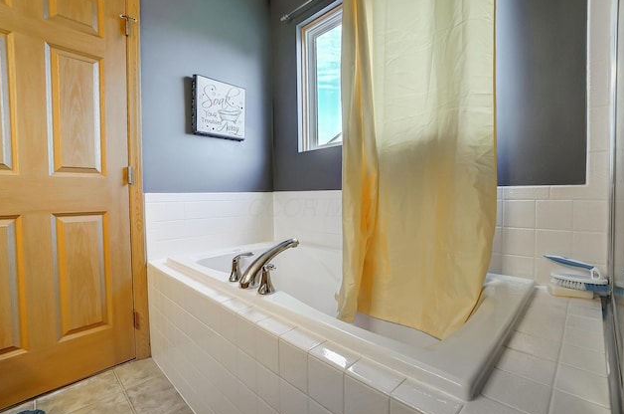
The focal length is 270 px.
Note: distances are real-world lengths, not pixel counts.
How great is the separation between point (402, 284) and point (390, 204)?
0.96 ft

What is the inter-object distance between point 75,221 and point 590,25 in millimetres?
2247

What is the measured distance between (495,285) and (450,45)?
830 millimetres

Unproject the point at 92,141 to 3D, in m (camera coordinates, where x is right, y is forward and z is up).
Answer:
(-1.09, 1.34, 0.32)

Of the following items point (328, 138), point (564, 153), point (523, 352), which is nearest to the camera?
point (523, 352)

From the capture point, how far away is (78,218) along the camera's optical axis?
51.3 inches

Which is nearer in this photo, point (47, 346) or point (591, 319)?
point (591, 319)

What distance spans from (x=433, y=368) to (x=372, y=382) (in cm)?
12

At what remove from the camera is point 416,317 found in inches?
37.3

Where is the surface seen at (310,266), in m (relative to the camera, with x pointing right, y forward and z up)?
(-0.01, 1.69, -0.37)

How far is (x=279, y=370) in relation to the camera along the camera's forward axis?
676mm

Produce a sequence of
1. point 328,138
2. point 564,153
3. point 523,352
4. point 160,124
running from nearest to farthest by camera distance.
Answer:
point 523,352, point 564,153, point 160,124, point 328,138

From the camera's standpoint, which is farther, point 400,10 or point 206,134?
point 206,134

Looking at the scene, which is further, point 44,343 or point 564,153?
point 44,343

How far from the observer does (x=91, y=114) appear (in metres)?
1.33

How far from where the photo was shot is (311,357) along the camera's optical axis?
60 cm

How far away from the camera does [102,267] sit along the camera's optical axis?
4.53ft

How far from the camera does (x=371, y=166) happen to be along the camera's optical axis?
1.01 m

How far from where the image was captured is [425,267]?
0.94 meters

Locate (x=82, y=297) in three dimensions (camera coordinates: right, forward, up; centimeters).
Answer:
(-112, 132, -44)

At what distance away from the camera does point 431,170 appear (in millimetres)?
928

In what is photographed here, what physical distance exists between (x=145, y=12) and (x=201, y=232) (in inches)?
50.9

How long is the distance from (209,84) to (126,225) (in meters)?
0.99
